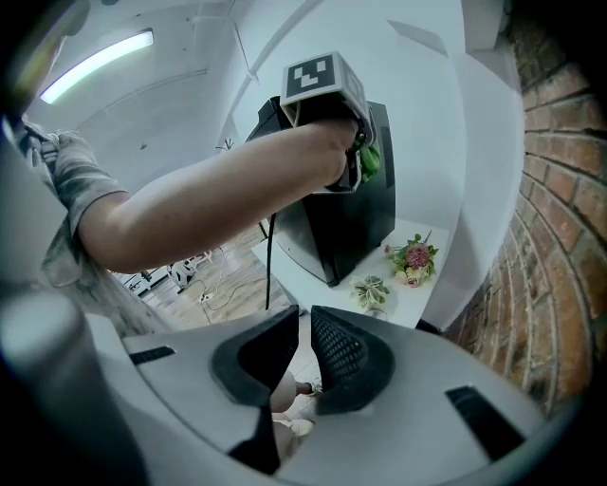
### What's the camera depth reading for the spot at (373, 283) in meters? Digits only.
0.326

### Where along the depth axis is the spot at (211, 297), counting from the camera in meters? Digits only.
1.604

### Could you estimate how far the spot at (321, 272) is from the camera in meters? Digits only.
0.409

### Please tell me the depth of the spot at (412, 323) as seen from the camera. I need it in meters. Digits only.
0.268

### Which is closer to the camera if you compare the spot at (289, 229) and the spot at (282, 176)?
spot at (282, 176)

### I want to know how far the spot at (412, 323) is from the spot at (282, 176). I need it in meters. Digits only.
0.404

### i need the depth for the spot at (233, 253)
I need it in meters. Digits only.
2.421

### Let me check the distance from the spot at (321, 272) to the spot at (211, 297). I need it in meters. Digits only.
1.895

